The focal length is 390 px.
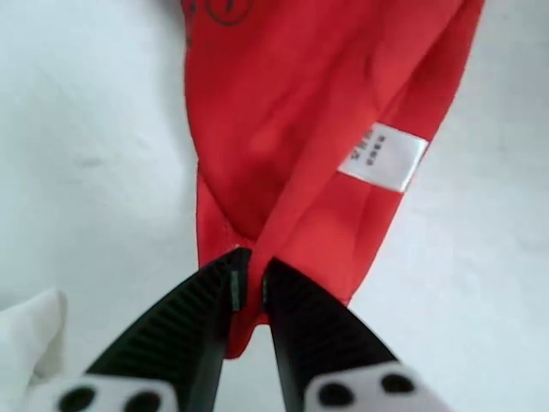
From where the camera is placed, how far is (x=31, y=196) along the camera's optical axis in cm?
17.7

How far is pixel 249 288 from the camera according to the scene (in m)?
0.129

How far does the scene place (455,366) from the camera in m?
0.159

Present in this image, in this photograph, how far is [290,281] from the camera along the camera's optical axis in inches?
4.72

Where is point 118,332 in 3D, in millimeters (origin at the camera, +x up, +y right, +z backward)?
(-62, -76, -190)

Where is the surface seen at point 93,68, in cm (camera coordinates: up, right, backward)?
(5.4, -7.2, -15.4)

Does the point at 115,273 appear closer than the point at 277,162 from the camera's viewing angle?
No

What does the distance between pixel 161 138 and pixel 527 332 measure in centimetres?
16.2

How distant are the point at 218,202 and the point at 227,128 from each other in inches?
1.14

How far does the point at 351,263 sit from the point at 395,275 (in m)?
0.021

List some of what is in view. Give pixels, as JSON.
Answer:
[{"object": "red shirt", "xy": [310, 146]}]

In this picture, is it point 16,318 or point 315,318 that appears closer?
point 315,318

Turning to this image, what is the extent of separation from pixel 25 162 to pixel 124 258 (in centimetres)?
6.1

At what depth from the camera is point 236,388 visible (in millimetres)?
185

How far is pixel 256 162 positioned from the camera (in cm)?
14.0

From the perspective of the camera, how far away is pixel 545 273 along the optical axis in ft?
0.464

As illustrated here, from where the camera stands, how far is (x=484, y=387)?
159 millimetres

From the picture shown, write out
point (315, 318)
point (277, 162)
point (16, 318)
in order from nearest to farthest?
point (315, 318) → point (277, 162) → point (16, 318)
